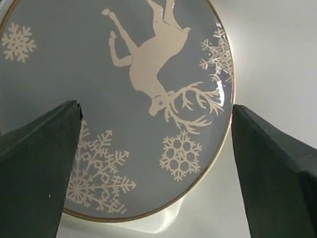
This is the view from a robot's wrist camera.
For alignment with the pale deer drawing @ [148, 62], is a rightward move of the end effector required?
no

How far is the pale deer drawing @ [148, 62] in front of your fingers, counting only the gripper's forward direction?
around 10.7 cm

